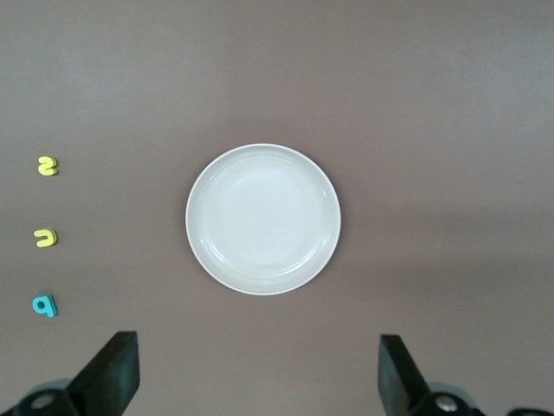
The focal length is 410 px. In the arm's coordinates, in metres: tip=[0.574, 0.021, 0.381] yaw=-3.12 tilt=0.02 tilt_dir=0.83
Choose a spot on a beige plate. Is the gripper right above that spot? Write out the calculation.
Beige plate: pixel (264, 220)
Where the gripper would land: (281, 202)
Error right in the picture ~ -0.023 m
Error up in the picture ~ -0.024 m
Picture right, in the arm's axes = (cos(yaw), sin(yaw)) = (cos(-3.12), sin(-3.12)) = (-1.000, -0.022)
Picture up, in the arm's axes = (-sin(yaw), cos(yaw)) = (0.022, -1.000)
Move = error right * picture right + error up * picture up = -0.023 * (-1.000, -0.022) + (-0.024) * (0.022, -1.000) = (0.022, 0.025) m
Goal = tip + move = (0.574, 0.021) + (0.022, 0.025) = (0.596, 0.046) m
Length of the move = sqrt(0.022**2 + 0.025**2) = 0.033 m
Lined up (within 0.02 m)? 0.033 >= 0.02, so no
